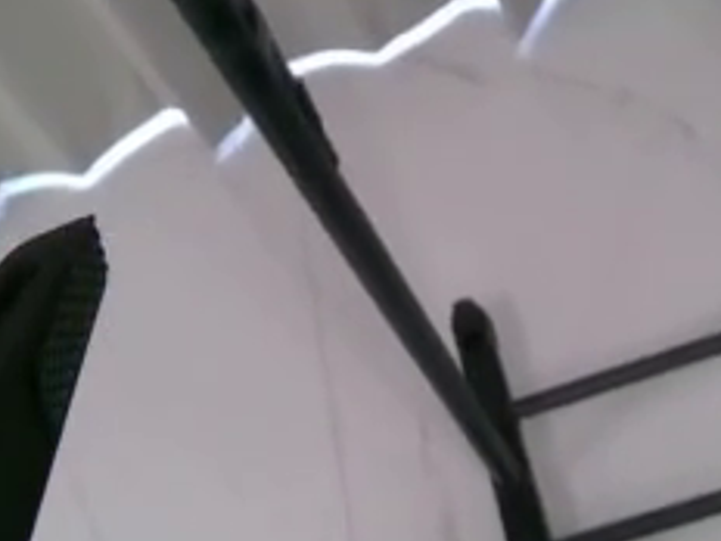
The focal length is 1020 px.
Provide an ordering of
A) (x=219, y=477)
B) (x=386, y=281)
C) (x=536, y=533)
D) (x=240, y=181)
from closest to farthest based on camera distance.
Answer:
(x=386, y=281), (x=536, y=533), (x=219, y=477), (x=240, y=181)

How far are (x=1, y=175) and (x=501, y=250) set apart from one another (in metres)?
0.701

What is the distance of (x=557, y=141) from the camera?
1.108 m

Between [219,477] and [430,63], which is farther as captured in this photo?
[430,63]

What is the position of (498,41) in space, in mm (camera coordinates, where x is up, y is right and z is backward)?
(281, 171, -1227)

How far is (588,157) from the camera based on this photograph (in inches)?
42.60

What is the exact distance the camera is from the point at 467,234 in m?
1.078

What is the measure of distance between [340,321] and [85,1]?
44.5cm

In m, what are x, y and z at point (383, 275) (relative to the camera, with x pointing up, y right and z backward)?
(-0.002, 0.014, -0.573)

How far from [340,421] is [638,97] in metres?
0.485

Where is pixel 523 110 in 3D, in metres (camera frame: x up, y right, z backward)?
(0.186, 0.190, -1.154)

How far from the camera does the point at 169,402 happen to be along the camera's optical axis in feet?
3.573

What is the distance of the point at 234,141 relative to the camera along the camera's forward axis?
1280 millimetres

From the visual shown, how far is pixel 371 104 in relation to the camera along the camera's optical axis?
1244 mm

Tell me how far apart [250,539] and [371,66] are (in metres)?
0.616

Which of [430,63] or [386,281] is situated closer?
[386,281]

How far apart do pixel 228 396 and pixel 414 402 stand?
0.210 metres

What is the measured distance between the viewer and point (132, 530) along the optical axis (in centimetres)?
101.3

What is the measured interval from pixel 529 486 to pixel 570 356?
0.144 meters

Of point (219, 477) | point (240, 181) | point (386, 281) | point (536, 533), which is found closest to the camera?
point (386, 281)

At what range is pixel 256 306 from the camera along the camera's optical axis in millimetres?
1123

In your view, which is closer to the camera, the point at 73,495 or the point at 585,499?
the point at 585,499

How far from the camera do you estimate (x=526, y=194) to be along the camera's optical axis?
1080mm
